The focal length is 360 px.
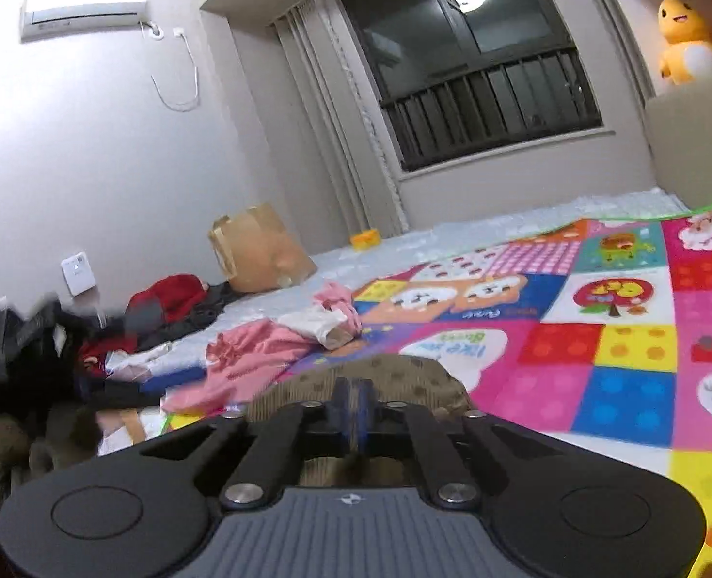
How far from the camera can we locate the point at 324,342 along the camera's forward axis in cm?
58.2

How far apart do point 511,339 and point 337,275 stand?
2.763 ft

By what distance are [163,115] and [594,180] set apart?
8.130 ft

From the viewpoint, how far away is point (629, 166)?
1559 millimetres

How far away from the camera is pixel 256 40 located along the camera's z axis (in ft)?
7.13

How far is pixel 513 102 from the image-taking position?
6.379ft

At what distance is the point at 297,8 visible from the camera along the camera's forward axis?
2.15 meters

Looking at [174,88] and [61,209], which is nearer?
[61,209]

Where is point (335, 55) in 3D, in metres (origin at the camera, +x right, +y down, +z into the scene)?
(-0.138, -1.667, 2.199)

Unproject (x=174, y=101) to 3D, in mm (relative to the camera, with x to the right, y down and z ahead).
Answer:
(-1031, -1088, 1682)

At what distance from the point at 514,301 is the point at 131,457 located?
57.4 cm

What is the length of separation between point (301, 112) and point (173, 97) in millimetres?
1046

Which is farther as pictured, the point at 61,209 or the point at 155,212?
the point at 155,212

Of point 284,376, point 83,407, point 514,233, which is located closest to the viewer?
point 83,407

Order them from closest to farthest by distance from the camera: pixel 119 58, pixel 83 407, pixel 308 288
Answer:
pixel 83 407 → pixel 308 288 → pixel 119 58

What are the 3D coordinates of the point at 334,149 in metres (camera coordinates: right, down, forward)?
(-0.151, -1.007, 2.488)

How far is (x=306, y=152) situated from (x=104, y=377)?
8.147 feet

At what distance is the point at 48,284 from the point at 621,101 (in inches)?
118.37

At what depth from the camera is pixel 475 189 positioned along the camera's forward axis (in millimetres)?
2181

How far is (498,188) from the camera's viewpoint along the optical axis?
6.879 ft

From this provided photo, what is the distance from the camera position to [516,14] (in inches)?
63.68

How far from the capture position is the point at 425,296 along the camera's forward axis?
72.3cm

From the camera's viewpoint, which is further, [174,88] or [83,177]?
[174,88]
